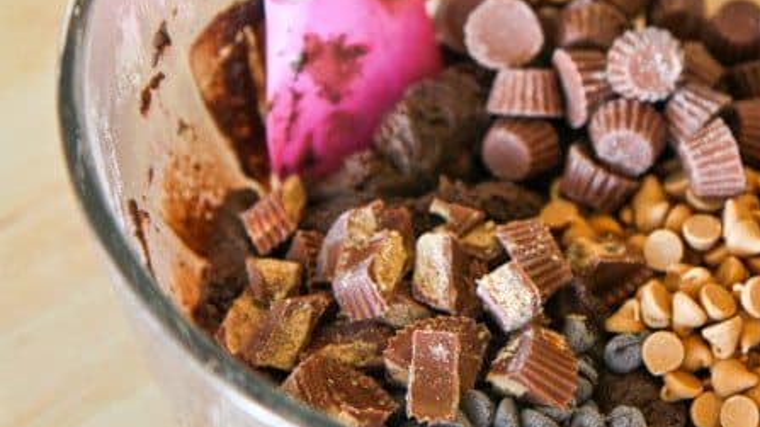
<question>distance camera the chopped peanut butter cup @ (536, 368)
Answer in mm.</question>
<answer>475 mm</answer>
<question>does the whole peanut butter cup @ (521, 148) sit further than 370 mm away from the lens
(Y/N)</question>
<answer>Y</answer>
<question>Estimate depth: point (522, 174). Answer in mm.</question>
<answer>553 mm</answer>
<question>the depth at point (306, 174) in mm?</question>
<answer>566 mm</answer>
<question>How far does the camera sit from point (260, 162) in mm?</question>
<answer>569 mm</answer>
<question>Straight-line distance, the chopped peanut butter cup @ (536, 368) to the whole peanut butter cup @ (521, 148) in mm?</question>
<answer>92 mm</answer>
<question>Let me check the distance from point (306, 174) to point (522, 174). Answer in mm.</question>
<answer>66 mm</answer>
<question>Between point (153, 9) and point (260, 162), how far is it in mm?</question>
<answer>81 mm</answer>
